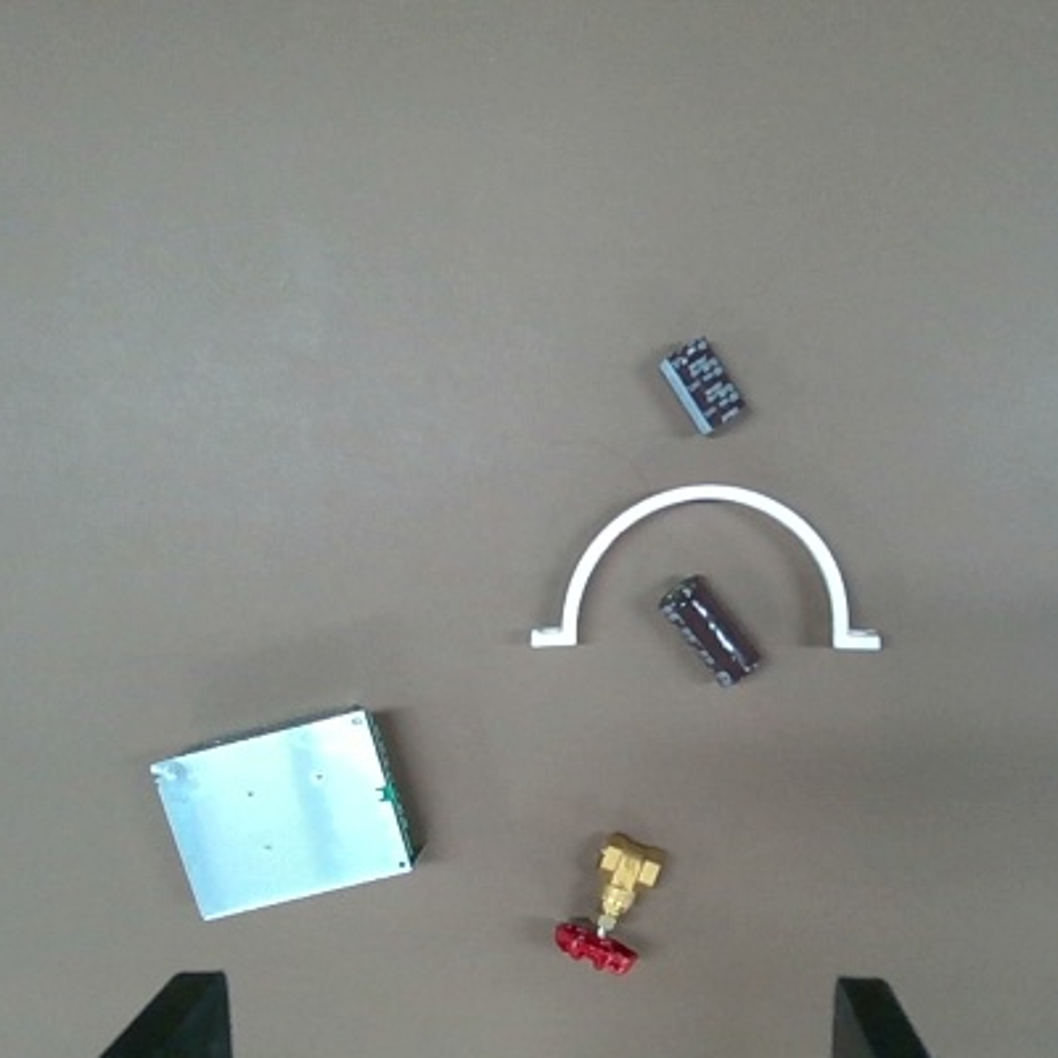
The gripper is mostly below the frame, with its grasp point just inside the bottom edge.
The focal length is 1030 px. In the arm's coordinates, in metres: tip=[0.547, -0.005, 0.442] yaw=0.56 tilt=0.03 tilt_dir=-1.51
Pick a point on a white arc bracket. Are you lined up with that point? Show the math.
White arc bracket: pixel (548, 636)
Where the gripper would land: (590, 664)
Gap right in the image: about -0.021 m
Gap up in the image: about 0.020 m
Image right, in the arm's axes = (cos(yaw), sin(yaw)) = (cos(0.56), sin(0.56)) = (0.847, 0.531)
Image up, in the arm's axes = (-sin(yaw), cos(yaw)) = (-0.531, 0.847)
Move = gap right * image right + gap up * image up = -0.021 * (0.847, 0.531) + 0.020 * (-0.531, 0.847) = (-0.028, 0.006) m
Target = tip + move = (0.547, -0.005) + (-0.028, 0.006) = (0.519, 0.001) m
Distance to move = sqrt((-0.028)^2 + 0.006^2) = 0.029 m
Lined up (within 0.02 m)? 0.029 >= 0.02, so no
